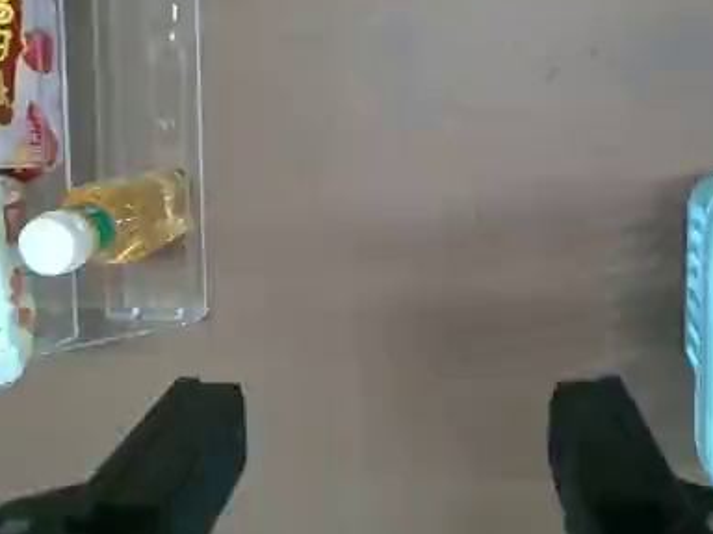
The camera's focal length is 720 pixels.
the bottle at pixel (x=110, y=223) z-depth: 19.7 inches
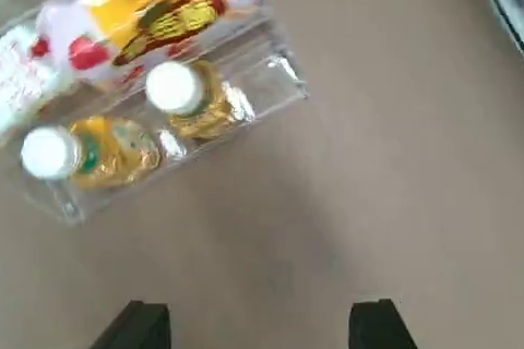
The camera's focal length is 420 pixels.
the bottle at pixel (x=103, y=151) z-depth: 15.0 inches
